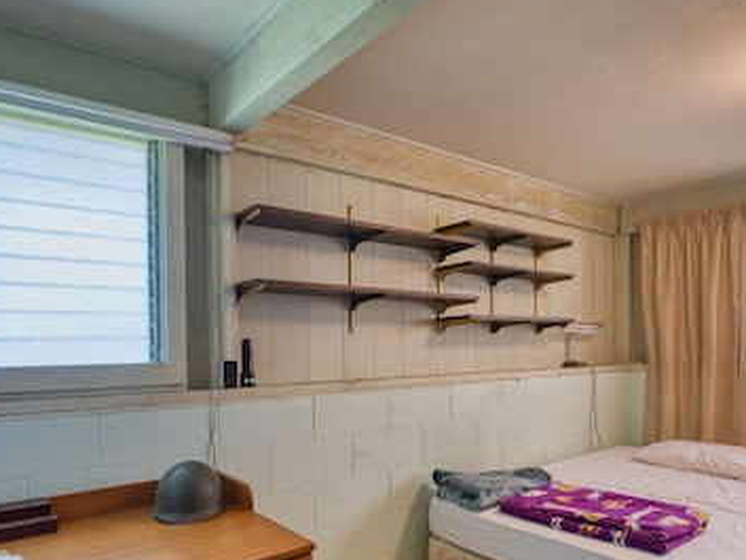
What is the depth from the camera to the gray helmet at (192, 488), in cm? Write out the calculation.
Edge pixels: (155, 491), (223, 491)
True span parallel to the image plane ≈ 22.0 cm
Span in pixels = 223 − 155 = 68 px
Focal length ≈ 540 px
Depth = focal length × true span ÷ span in pixels = 540 × 22.0 ÷ 68 = 174.7 cm
